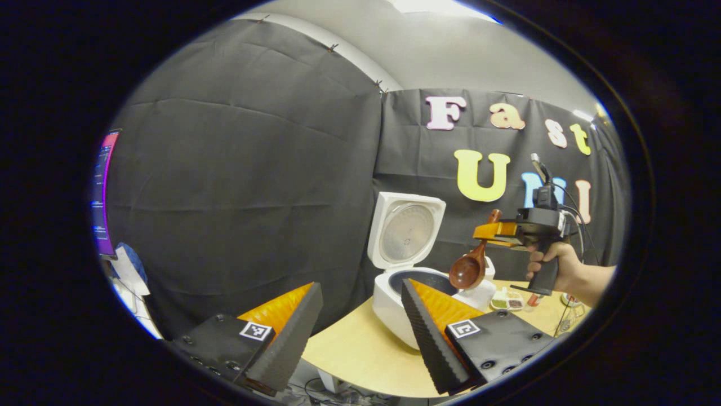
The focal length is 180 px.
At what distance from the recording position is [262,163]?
0.649 meters

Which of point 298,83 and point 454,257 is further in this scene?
point 454,257

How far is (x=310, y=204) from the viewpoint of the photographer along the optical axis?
894 mm

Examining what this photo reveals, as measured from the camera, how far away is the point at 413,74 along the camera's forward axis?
2214mm

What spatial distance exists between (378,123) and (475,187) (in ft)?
3.045

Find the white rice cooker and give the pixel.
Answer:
(388, 299)

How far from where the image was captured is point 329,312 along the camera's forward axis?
102.9cm

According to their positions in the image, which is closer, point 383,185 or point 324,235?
point 324,235

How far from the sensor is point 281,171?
730 millimetres

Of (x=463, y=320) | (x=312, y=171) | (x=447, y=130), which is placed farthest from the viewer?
(x=447, y=130)

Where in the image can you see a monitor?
[99,194]

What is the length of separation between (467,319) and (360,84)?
156.7 centimetres

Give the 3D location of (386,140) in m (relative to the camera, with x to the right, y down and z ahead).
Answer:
(0.208, -0.572, 1.294)

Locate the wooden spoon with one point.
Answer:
(467, 270)

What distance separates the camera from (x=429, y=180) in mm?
1082

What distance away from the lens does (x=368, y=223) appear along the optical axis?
128.0 cm

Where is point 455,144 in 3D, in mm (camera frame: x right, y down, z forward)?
(637, -457, 1006)

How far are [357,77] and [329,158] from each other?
0.883 m

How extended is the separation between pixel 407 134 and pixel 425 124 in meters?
0.165

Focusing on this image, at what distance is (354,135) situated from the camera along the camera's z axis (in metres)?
1.106
